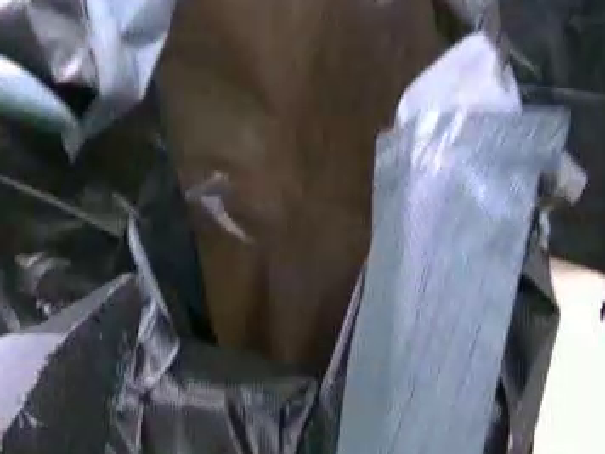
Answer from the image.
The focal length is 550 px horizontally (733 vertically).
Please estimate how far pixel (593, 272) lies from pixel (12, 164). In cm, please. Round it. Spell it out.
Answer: forty-seven centimetres
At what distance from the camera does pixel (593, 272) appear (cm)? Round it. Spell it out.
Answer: forty-nine centimetres
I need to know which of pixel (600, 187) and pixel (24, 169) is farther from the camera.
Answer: pixel (600, 187)
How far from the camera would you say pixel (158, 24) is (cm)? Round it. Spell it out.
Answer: twenty-six centimetres
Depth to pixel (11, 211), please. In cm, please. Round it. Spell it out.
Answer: twenty-five centimetres
